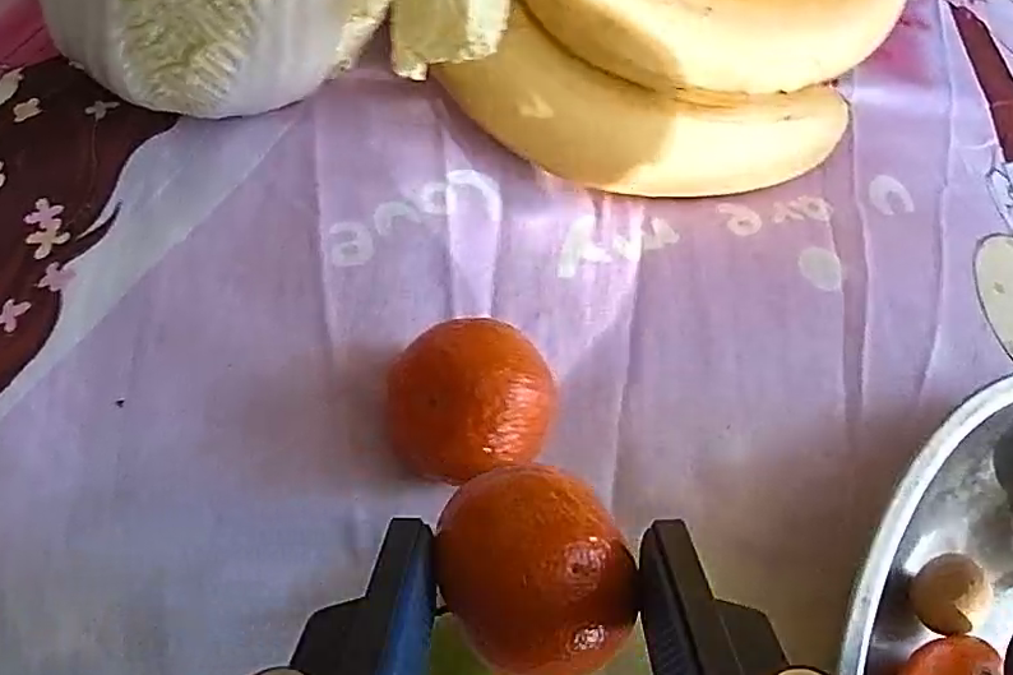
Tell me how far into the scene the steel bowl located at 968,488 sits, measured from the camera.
0.224 metres
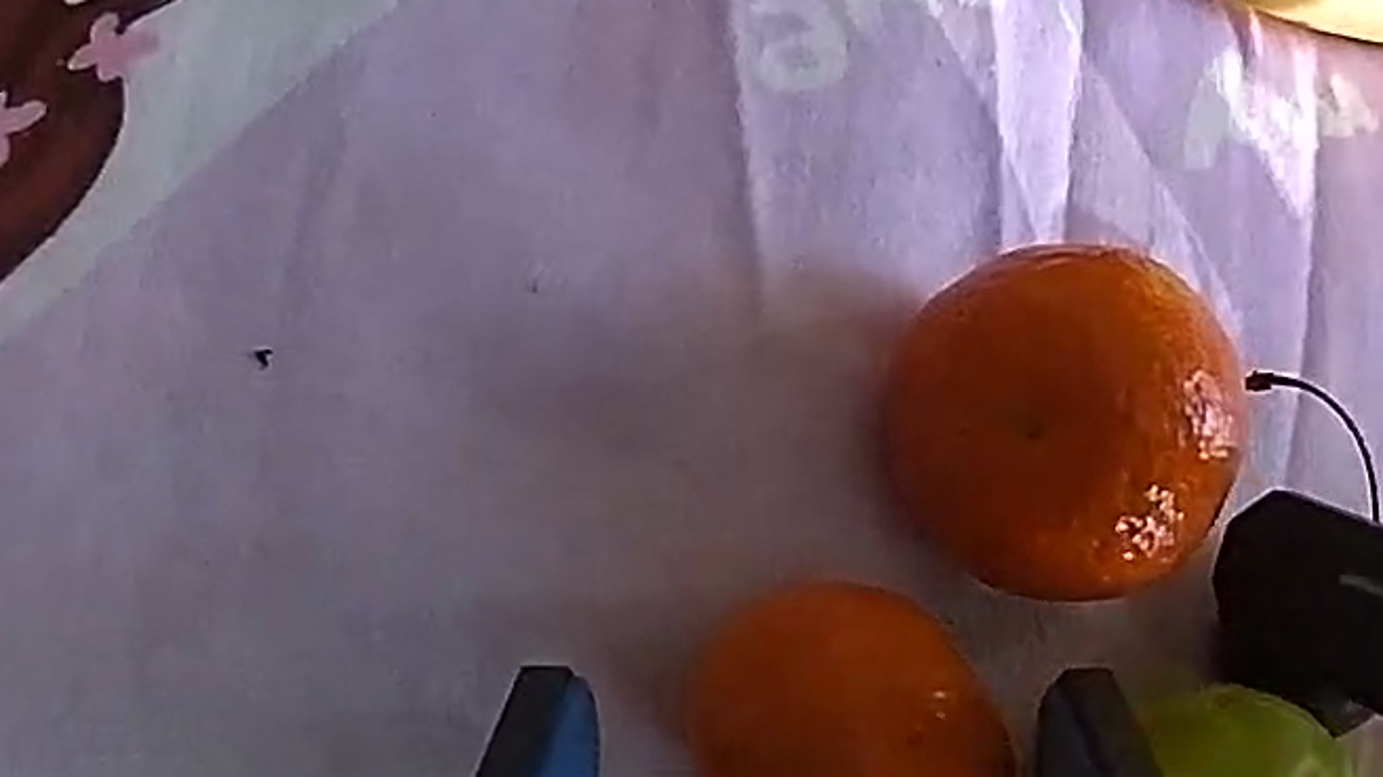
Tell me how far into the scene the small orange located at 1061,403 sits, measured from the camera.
0.130 metres
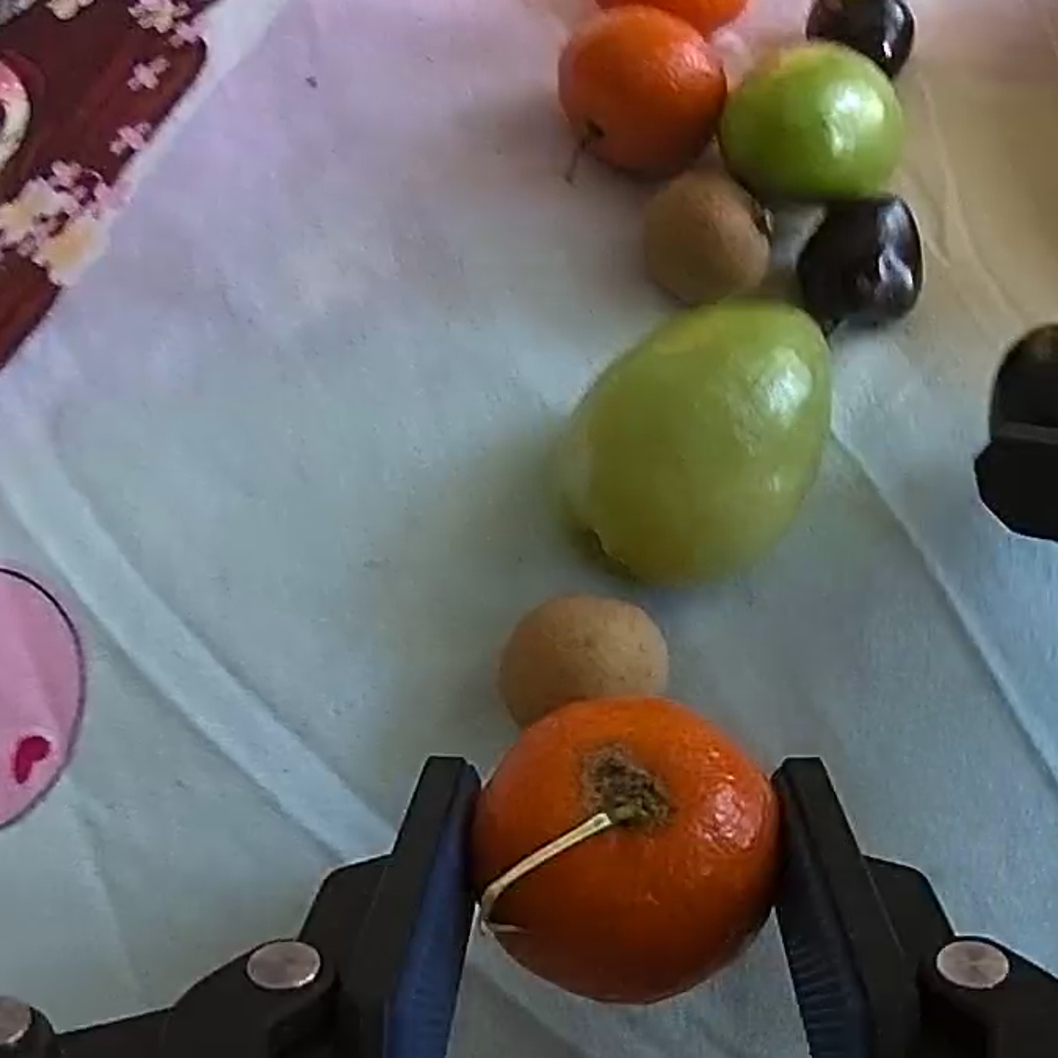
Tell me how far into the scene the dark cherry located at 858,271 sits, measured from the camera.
0.176 metres
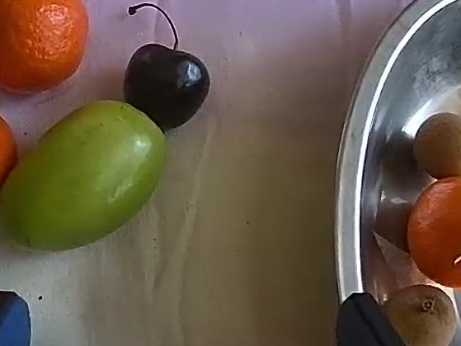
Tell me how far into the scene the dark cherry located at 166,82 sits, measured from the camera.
0.157 metres
